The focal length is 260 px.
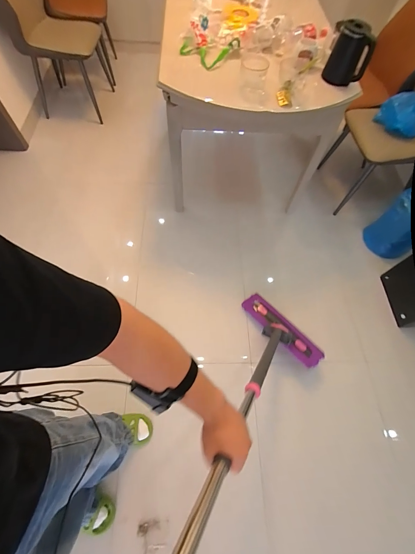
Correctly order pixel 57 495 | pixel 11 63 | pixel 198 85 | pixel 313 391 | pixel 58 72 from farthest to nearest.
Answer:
pixel 58 72
pixel 11 63
pixel 198 85
pixel 313 391
pixel 57 495

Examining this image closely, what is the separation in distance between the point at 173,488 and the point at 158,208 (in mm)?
1826

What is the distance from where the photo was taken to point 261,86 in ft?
3.37

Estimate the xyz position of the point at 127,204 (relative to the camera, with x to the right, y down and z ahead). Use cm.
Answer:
(-66.7, -60.3, 218.5)

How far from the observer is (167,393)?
39.6 cm

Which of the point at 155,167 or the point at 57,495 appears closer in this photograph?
the point at 57,495

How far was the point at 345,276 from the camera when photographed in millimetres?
1718

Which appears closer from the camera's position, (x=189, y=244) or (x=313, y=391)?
(x=313, y=391)

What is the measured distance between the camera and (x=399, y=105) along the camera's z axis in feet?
4.39

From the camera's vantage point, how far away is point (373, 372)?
5.025ft

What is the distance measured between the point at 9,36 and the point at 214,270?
6.539 ft

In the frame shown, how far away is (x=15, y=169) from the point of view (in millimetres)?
1963

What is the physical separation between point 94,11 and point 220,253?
2.04 meters

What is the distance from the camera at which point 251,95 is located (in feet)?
3.61

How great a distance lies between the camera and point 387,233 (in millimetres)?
1468

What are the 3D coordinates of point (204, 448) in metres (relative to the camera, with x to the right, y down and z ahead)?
(-0.005, 0.291, 0.442)

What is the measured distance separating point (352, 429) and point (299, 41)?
2045 mm

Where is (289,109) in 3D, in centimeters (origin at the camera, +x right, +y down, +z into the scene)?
(32.4, -66.4, 103.3)

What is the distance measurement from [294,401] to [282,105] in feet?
4.09

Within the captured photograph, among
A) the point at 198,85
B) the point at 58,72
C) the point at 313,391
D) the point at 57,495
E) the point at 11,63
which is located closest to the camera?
the point at 57,495

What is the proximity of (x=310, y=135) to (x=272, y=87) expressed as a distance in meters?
0.42

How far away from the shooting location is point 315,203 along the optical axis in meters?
1.73

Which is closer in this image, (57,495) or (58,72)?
(57,495)
